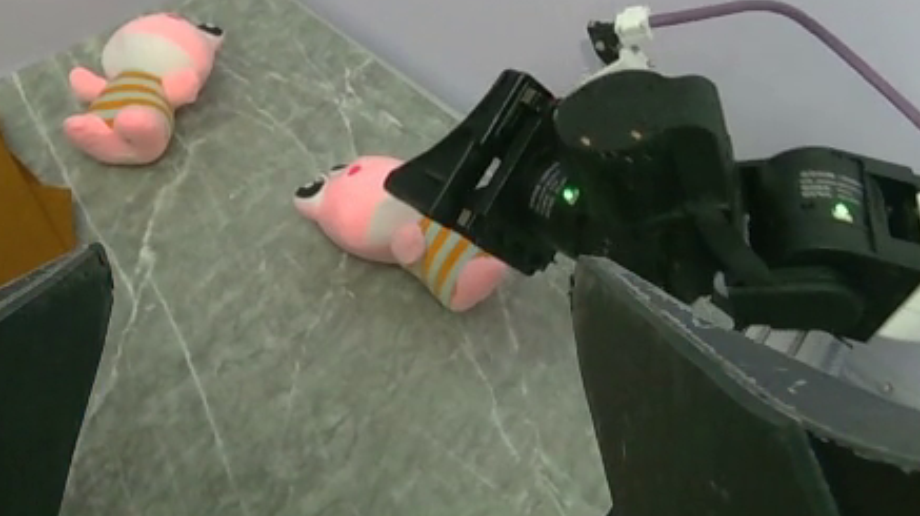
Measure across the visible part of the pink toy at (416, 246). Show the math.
Physical size ≈ 17.3 cm
Opposite edges: (332, 171), (478, 301)
Size in the image = √((478 − 332)² + (301 − 171)²) = 195 px
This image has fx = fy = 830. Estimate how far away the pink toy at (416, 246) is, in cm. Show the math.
Depth = focal length × physical size ÷ size in the image = 830 × 17.3 ÷ 195 = 73.6 cm
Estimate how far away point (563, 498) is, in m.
0.654
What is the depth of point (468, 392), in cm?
70.2
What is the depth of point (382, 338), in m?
0.722
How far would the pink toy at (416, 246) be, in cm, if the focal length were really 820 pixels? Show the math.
Depth = focal length × physical size ÷ size in the image = 820 × 17.3 ÷ 195 = 72.7 cm
